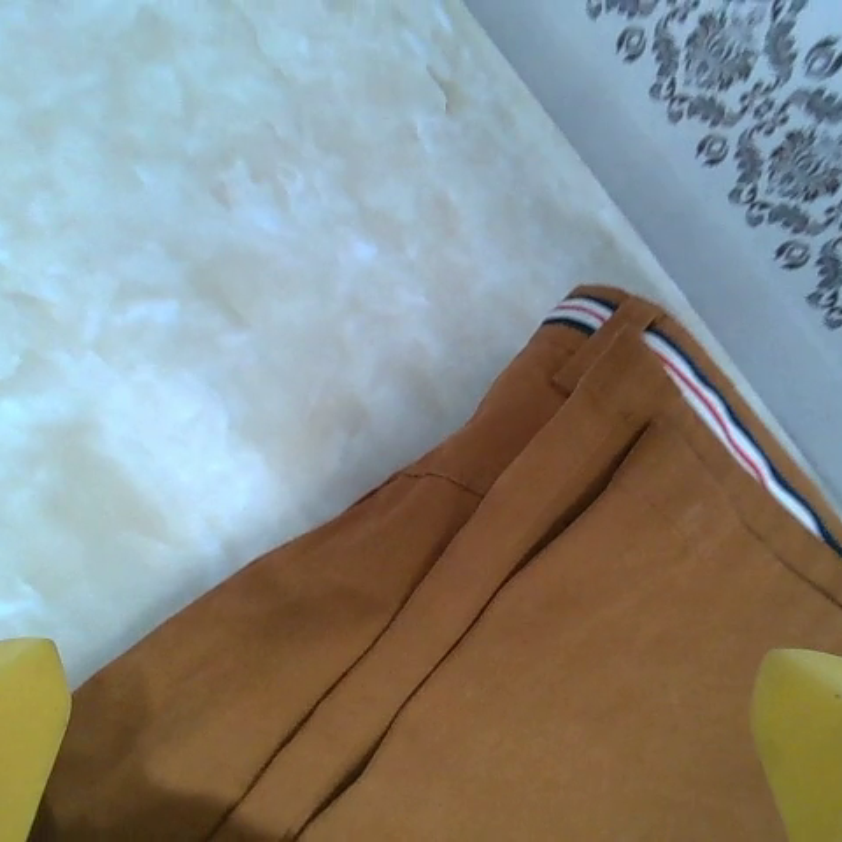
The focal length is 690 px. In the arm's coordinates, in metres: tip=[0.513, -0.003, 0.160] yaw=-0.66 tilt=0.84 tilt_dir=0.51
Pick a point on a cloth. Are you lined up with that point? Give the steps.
Cloth: pixel (513, 649)
Spot straight below the gripper: (250, 657)
Offset right in the image ≈ 0.084 m
Offset up in the image ≈ 0.002 m
Image right, in the arm's axes = (cos(yaw), sin(yaw)) = (cos(-0.66), sin(-0.66)) = (0.790, -0.613)
Image up, in the arm's axes = (-sin(yaw), cos(yaw)) = (0.613, 0.790)
Move = offset right × image right + offset up × image up = 0.084 × (0.790, -0.613) + 0.002 × (0.613, 0.790) = (0.068, -0.050) m
New position = tip + move = (0.513, -0.003) + (0.068, -0.050) = (0.581, -0.053) m
Length of the move = √(0.068² + (-0.050)²) = 0.084 m
Lined up (within 0.02 m)? 0.084 ≥ 0.02, so no
